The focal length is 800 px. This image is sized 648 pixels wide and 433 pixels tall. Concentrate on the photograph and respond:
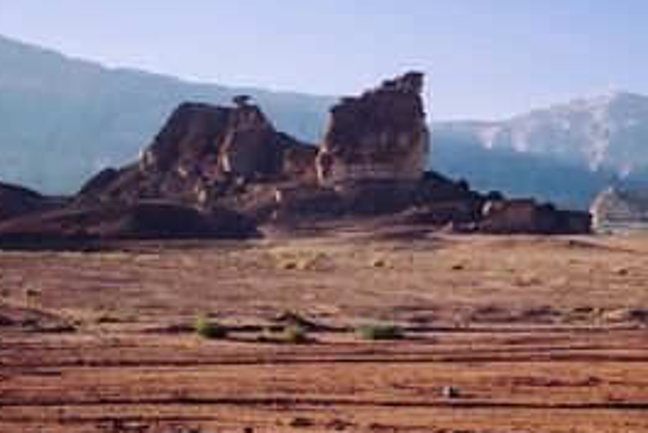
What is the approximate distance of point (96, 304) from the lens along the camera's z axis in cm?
2305

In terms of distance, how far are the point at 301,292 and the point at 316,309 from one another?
453cm

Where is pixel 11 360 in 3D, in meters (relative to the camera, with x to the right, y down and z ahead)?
(-4.80, 2.21, 13.73)

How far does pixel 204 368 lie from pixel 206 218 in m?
58.6

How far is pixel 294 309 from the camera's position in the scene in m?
22.5

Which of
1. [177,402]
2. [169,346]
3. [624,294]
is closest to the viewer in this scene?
[177,402]

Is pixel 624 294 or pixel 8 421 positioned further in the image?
pixel 624 294

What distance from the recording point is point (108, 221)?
66.5 meters

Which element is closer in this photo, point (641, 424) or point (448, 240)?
point (641, 424)

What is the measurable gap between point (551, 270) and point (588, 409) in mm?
29022

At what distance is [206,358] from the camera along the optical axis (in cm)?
1381

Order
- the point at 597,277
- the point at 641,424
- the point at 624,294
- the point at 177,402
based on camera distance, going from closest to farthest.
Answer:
the point at 641,424, the point at 177,402, the point at 624,294, the point at 597,277

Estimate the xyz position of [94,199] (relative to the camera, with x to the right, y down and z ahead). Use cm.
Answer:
(-2206, -191, 8287)

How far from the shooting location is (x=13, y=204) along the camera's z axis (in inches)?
2989

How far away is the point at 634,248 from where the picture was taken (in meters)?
54.8

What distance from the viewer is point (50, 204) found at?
267 ft

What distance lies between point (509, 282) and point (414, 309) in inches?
365

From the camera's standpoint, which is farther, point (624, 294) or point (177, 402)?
point (624, 294)

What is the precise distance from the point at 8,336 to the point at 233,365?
20.4ft

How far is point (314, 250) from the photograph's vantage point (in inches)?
2173

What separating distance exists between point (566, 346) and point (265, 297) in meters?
12.3

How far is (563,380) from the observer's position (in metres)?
11.3

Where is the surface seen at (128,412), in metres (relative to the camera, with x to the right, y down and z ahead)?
(-2.16, 2.20, 9.82)
